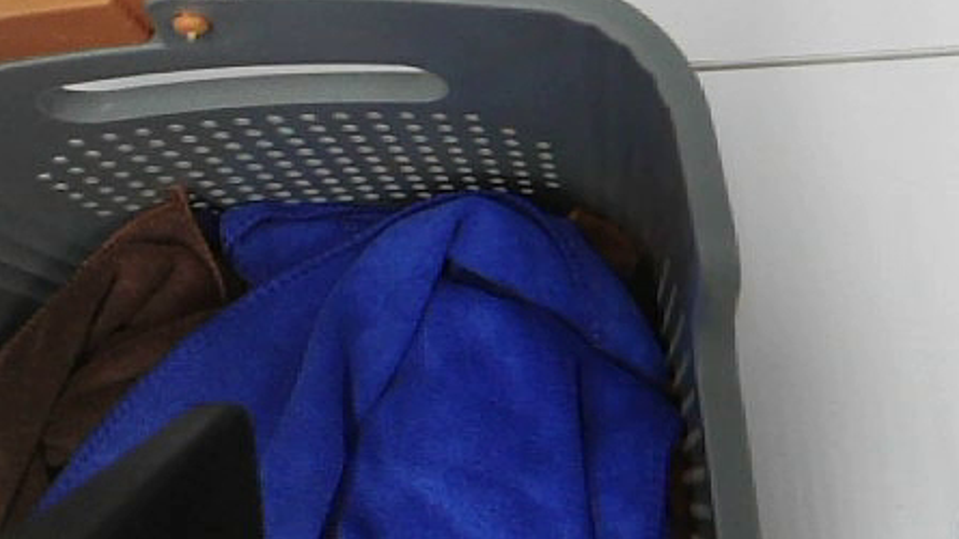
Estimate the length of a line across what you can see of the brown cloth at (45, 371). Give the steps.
True size ≈ 4.4 cm
Edge pixels: (11, 338), (100, 423)
Apparent size = √((100 - 11)² + (423 - 338)²) = 123 px
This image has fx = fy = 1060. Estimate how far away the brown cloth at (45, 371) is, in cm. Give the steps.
Distance from the camera = focal length · true size / apparent size = 1060 · 4.4 / 123 = 37.9 cm
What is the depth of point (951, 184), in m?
0.45
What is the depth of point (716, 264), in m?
0.25
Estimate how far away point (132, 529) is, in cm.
9.1
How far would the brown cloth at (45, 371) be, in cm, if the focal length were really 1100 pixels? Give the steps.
Distance from the camera = focal length · true size / apparent size = 1100 · 4.4 / 123 = 39.3 cm
